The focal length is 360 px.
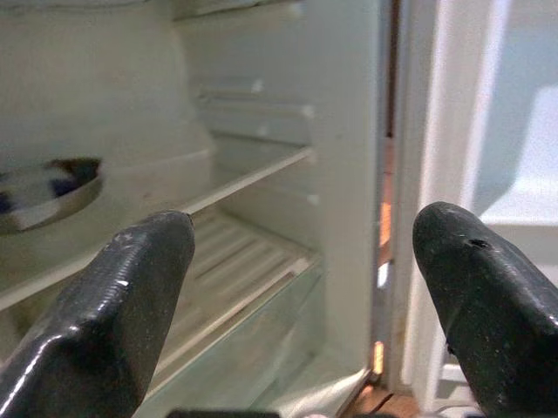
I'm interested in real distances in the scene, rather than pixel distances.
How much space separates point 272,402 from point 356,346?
6.37 inches

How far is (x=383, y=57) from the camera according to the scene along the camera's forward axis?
34.8cm

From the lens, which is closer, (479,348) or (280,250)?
(479,348)

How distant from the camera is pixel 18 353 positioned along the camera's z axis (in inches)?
2.10

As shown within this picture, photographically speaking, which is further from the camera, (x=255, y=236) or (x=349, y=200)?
(x=255, y=236)

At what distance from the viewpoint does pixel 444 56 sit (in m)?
0.281

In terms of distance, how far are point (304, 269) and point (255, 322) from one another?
10.6 centimetres

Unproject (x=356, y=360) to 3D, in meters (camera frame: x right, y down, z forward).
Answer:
(0.124, 0.255, 0.591)

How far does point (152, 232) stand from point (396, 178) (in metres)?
0.355

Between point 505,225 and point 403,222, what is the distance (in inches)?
4.12

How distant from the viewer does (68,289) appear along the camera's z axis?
0.203ft

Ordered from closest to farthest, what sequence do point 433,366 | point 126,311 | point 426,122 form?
point 126,311 → point 426,122 → point 433,366

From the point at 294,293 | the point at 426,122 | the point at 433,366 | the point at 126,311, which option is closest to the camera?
the point at 126,311

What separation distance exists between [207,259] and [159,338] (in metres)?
0.465

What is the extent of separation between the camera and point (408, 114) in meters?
0.353

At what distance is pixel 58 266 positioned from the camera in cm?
27.9

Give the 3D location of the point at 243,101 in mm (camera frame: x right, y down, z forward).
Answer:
(-55, -153, 492)

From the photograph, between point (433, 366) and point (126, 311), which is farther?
point (433, 366)

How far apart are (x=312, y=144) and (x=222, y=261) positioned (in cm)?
21.9

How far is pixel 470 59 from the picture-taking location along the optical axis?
0.836 ft

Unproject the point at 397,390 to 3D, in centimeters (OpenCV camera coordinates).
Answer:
(18.4, 29.1, 56.4)

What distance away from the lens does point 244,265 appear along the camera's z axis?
0.517 meters

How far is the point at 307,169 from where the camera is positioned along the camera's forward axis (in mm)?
474
